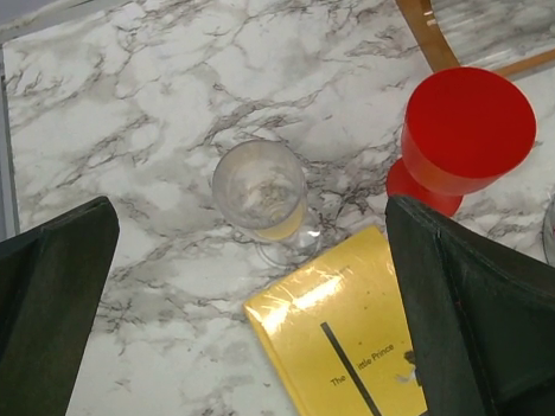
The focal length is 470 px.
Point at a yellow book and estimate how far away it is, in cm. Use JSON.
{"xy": [353, 333], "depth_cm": 41.5}
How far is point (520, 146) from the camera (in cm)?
30.1
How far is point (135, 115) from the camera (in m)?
0.528
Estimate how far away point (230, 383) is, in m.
0.427
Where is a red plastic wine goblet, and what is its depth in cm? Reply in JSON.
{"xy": [467, 136], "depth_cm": 31.0}
